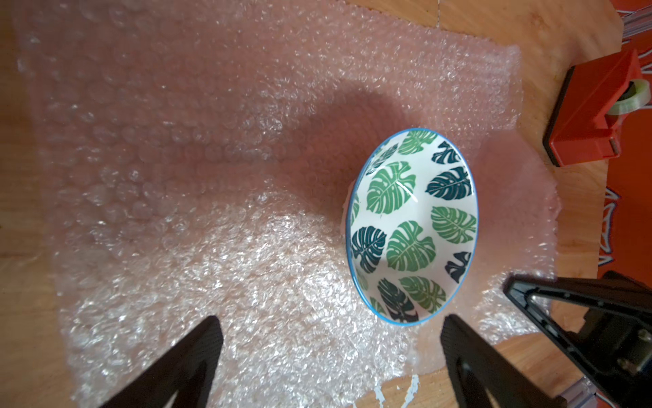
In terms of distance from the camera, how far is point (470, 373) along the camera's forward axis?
0.260ft

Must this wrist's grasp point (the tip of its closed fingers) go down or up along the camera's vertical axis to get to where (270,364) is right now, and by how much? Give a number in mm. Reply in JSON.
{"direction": "down", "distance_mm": 60}

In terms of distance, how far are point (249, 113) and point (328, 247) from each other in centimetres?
10.8

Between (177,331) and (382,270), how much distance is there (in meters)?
0.15

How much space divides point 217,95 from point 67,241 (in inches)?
4.10

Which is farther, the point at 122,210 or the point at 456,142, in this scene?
the point at 456,142

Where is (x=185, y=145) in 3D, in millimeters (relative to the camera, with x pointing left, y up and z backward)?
(84, 30, -134)

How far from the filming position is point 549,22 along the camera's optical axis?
1.104 feet

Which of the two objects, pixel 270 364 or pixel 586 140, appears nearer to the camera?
pixel 270 364

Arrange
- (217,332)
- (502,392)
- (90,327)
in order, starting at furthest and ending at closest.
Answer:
1. (90,327)
2. (217,332)
3. (502,392)

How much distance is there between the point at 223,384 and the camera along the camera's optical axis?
0.493 ft

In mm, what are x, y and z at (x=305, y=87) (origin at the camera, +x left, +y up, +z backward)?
(16, 76, -165)

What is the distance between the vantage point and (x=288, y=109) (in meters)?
0.16

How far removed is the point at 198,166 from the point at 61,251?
7.3cm

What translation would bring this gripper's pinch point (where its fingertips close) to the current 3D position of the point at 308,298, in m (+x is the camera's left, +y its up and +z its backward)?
(0.015, -0.021, -0.081)

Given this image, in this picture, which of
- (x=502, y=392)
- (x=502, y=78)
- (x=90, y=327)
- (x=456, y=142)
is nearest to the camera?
(x=502, y=392)

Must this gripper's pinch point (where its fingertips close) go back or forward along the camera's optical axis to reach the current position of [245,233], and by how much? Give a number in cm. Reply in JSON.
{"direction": "forward", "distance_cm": 5.7}

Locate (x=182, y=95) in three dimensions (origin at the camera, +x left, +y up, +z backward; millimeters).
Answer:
(84, 56, -132)

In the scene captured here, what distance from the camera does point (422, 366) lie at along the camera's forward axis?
245mm

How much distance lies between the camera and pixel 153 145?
0.13 metres

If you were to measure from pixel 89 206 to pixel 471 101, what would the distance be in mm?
336

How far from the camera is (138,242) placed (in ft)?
0.42

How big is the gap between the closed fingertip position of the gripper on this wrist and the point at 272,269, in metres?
0.08

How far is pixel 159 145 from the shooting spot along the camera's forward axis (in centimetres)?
12.9

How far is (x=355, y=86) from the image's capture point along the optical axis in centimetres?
18.6

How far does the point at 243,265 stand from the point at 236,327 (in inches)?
1.53

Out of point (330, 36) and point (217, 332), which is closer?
point (217, 332)
